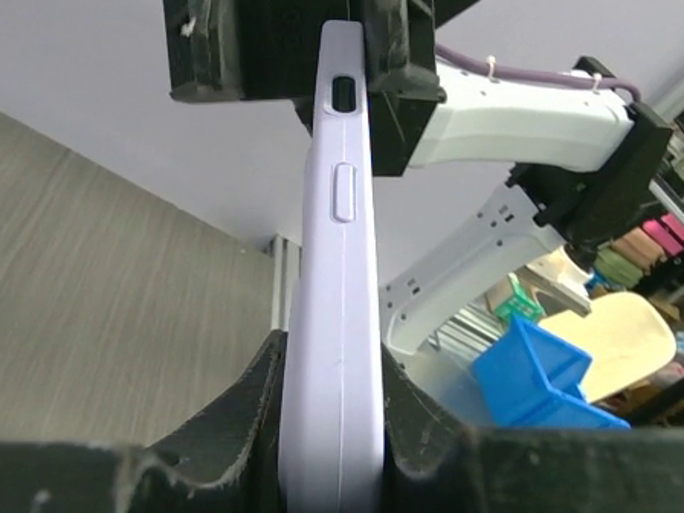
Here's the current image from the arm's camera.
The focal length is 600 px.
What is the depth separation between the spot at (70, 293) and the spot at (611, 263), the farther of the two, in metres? roughly 3.863 m
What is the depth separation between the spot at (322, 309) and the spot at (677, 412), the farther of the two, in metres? roughly 3.322 m
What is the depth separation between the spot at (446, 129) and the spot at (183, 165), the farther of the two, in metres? roughly 0.446 m
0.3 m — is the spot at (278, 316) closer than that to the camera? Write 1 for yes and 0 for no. 0
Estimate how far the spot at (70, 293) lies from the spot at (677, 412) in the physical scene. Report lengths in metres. roughly 3.682 m
